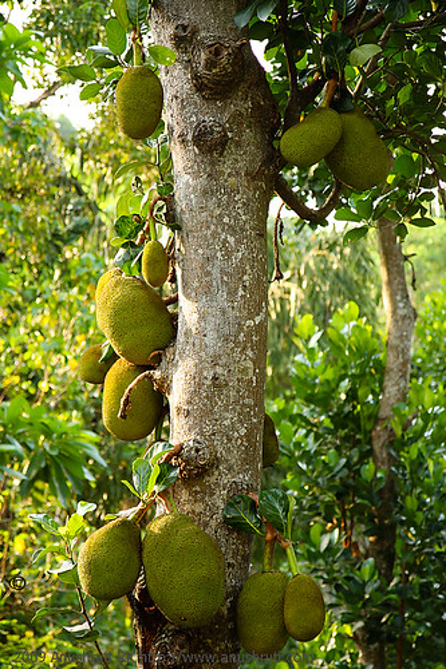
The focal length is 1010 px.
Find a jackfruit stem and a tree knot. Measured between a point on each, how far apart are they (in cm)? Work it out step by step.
Jackfruit stem: at (269, 547), depth ≈ 298.8 cm
Tree knot: at (216, 67), depth ≈ 301.0 cm
Offset in the image plane ≈ 143.1 cm
Depth offset = 301.0 - 298.8 = 2.2 cm
Straight-line distance = √(offset in the image plane² + depth offset²) = √(143.1² + 2.2²) = 143.1 cm
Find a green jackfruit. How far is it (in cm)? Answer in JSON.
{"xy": [184, 570], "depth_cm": 271.1}
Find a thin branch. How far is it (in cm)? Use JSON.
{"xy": [276, 248], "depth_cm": 327.8}
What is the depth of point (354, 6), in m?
3.13
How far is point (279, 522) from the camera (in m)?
2.94
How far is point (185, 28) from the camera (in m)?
3.10
